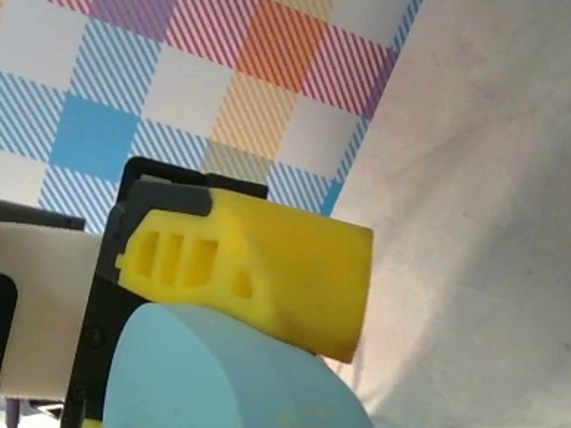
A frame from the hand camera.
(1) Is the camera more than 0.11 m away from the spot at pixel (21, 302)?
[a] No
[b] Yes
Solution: [b]
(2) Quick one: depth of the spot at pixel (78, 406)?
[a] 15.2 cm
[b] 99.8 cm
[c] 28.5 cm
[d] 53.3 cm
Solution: [a]
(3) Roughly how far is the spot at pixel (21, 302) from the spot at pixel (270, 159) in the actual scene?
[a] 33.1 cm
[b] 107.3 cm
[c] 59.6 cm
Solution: [c]
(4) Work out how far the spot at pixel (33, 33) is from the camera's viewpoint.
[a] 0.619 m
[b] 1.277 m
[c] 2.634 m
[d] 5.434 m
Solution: [a]
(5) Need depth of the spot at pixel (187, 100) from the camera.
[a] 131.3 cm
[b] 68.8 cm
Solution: [b]
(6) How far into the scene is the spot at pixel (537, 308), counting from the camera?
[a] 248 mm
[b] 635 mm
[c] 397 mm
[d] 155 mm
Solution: [c]
